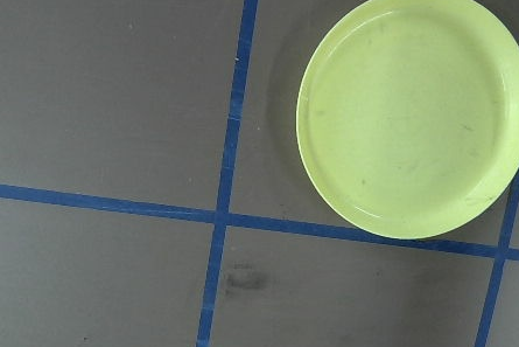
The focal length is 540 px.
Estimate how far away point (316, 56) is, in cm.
39.4
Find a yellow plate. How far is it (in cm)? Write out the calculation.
Location: (414, 103)
Opposite edges: (326, 201), (502, 25)
Apparent size = √((502 - 326)² + (201 - 25)²) = 249 px
Actual size ≈ 18.3 cm
Depth = focal length · actual size / apparent size = 540 · 18.3 / 249 = 39.7 cm
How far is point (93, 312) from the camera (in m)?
0.422
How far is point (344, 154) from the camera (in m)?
0.417
